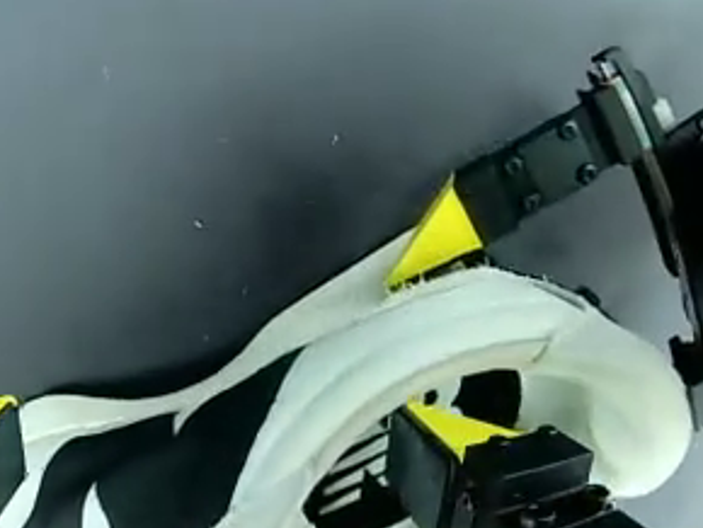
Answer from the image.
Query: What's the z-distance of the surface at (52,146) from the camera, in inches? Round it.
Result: Roughly 6 inches.
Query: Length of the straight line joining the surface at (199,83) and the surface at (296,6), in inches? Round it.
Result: Roughly 2 inches.
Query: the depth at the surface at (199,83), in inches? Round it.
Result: Roughly 7 inches.
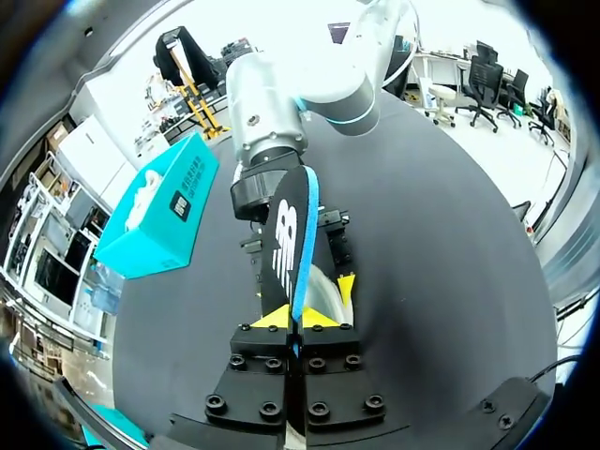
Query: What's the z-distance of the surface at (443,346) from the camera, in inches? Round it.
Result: Roughly 6 inches.
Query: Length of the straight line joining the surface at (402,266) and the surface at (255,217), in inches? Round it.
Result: Roughly 8 inches.
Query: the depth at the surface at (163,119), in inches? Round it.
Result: Roughly 82 inches.
